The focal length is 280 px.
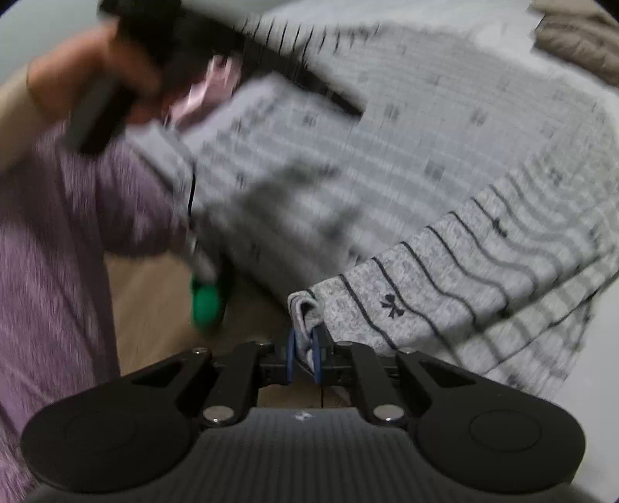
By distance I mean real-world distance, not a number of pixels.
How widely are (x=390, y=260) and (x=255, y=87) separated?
1.135 feet

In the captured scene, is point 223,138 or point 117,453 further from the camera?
point 223,138

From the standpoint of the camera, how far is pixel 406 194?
0.23 metres

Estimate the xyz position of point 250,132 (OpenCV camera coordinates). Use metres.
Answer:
(-0.071, -0.154, 0.327)

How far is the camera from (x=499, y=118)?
23.7cm

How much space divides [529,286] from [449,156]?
5.45 inches

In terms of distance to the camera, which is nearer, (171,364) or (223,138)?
(171,364)

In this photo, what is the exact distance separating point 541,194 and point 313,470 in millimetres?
277

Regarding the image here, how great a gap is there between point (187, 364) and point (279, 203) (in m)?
0.21

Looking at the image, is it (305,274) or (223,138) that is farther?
(223,138)

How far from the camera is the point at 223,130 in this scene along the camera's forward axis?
1.145 ft

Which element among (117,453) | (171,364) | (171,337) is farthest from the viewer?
(171,337)

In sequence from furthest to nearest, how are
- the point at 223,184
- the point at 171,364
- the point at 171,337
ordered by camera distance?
the point at 171,337, the point at 223,184, the point at 171,364

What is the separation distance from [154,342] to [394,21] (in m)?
1.06

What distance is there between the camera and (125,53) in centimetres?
11.8

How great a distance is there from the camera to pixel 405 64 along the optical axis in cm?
31.2

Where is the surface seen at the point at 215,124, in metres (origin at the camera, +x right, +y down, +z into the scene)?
(-0.132, -0.190, 0.364)

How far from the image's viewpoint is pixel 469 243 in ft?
0.64

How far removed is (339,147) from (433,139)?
0.311 feet

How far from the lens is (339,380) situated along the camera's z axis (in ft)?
0.28

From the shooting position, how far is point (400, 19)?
1.250 ft

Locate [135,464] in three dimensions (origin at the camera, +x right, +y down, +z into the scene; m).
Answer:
(-0.031, 0.037, 0.035)

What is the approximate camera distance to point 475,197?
0.21 m
